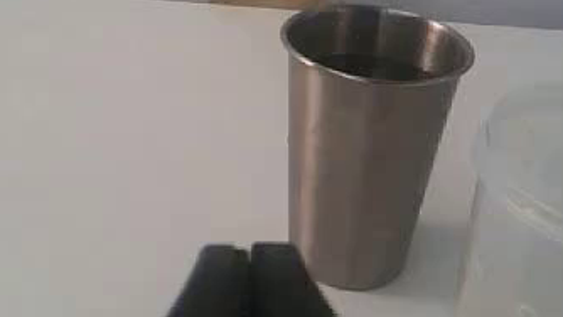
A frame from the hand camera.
How far sideways must you move the gripper to be aligned with the tumbler near [371, 145]?
a. left by 5.8 centimeters
b. right by 5.8 centimeters
b
Tell me how much farther the gripper must advance to line up with the tumbler near [371, 145].
a. 22.8 centimeters
b. 48.9 centimeters
a
